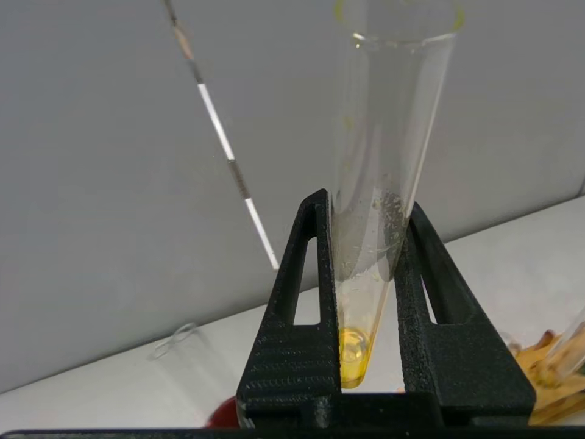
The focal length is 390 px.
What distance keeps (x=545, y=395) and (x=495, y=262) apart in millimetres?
201

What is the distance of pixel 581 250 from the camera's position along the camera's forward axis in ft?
1.393

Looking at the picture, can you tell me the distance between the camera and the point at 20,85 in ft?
0.908

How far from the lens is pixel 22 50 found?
0.264 metres

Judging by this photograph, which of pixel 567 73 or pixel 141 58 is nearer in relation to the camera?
pixel 141 58

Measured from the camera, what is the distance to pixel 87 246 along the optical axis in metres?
0.376

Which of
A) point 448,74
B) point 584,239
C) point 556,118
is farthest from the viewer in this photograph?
point 584,239

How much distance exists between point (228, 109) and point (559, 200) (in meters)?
0.432

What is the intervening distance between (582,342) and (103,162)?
39.6 cm

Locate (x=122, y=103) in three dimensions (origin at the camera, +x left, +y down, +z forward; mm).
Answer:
(124, -85, 298)

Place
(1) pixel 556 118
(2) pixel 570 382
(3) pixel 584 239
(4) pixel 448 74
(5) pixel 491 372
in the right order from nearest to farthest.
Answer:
1. (5) pixel 491 372
2. (2) pixel 570 382
3. (4) pixel 448 74
4. (1) pixel 556 118
5. (3) pixel 584 239

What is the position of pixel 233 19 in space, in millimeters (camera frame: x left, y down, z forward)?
(40, -138, 274)

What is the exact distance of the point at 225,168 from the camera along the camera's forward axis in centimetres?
35.3

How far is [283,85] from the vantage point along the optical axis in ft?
1.024

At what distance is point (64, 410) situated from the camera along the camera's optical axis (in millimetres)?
448

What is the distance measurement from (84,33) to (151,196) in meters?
0.136

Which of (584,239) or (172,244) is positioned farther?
(584,239)

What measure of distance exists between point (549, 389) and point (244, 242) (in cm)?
29.5

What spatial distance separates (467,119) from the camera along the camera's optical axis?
1.207 ft

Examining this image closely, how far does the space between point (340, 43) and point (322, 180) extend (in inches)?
5.09

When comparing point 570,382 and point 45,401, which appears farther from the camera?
point 45,401

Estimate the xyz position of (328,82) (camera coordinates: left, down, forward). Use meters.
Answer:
(-0.030, -0.111, 0.318)

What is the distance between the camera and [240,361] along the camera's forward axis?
43.6cm
